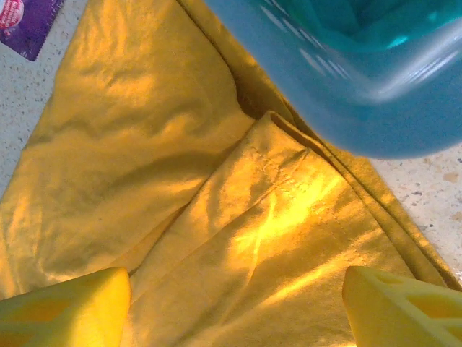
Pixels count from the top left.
<question>Which side border of the image, right or left, has less space between it and the purple snack packet at pixel x=26, y=19? Format: JSON</question>
<answer>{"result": "left"}</answer>
<question>To reach the purple snack packet at pixel x=26, y=19 from the image centre, should the gripper move away from or towards the image's left edge? Format: JSON</question>
<answer>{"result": "towards"}</answer>
